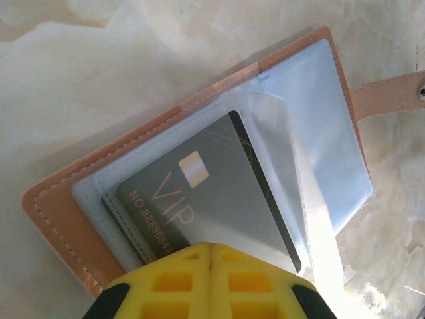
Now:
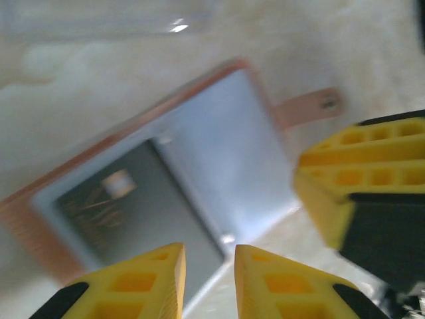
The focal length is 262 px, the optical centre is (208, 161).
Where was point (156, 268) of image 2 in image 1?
on the gripper
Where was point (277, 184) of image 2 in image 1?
[350, 183]
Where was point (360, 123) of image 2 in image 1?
moved
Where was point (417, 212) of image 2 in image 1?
out of view
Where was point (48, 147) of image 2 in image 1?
[94, 113]
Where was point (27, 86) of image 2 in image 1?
[72, 27]
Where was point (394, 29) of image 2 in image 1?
out of view
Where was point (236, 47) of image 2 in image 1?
[318, 11]
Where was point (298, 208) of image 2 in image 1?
[367, 213]
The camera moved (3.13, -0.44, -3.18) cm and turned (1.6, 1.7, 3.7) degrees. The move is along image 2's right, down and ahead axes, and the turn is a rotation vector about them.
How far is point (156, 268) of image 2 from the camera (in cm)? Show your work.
Match in image 1: it moves with the camera, so can't triangulate
Estimated depth ≈ 7.1 cm
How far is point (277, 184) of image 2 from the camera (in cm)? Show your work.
Match in image 1: (350, 183)
Lens distortion: small
With the camera's turn undone = (350, 183) rotated by (-1.6, -1.7, -3.7) degrees = (342, 181)
Parallax in x = 342 − 277 = 65 px
Pixels from centre = 342 − 208 = 134 px
Depth = (focal length × move right − pixels from centre × move ahead) / parallax = (262 × 3.13 − 134 × (-3.18)) / 65 = (820.06 − (-426.12)) / 65 = 1246.18 / 65 = 19.2 cm
